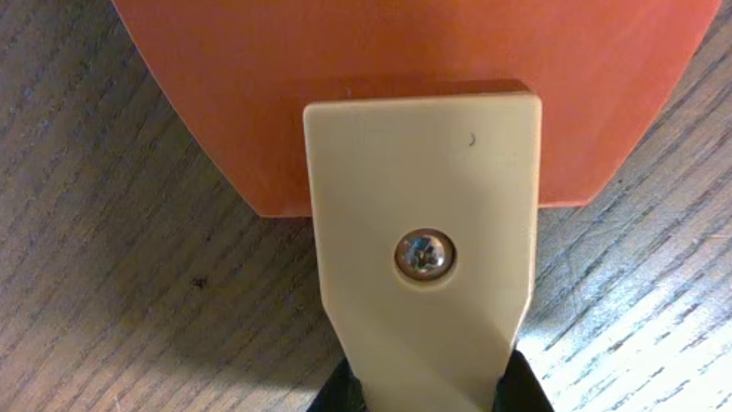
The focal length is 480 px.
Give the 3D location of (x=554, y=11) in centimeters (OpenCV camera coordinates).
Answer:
(2.7, -2.8, 6.8)

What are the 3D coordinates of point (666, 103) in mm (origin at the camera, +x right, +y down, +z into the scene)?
(51, -18, 80)

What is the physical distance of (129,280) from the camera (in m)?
0.10

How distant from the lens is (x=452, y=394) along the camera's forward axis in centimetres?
7.9

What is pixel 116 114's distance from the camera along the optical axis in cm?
8.9

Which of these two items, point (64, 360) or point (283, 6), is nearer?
point (283, 6)

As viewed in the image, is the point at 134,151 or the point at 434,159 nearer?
the point at 434,159

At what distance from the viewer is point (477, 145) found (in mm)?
66

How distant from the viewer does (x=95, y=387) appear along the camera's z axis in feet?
0.35

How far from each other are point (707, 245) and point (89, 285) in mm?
120

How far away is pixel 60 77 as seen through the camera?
0.290ft

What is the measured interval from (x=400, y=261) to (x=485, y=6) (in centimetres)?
3.9

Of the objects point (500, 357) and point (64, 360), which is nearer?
point (500, 357)

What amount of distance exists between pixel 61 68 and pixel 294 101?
0.04 m

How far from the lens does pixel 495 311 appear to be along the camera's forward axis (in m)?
0.07

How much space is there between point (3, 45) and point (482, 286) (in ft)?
0.30

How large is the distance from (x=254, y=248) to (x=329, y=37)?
43mm

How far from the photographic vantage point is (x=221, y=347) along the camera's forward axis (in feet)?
0.33

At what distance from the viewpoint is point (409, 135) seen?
0.216 ft

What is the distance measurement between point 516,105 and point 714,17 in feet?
0.14

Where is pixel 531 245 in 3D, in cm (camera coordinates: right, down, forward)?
(2.4, 0.6, 7.0)
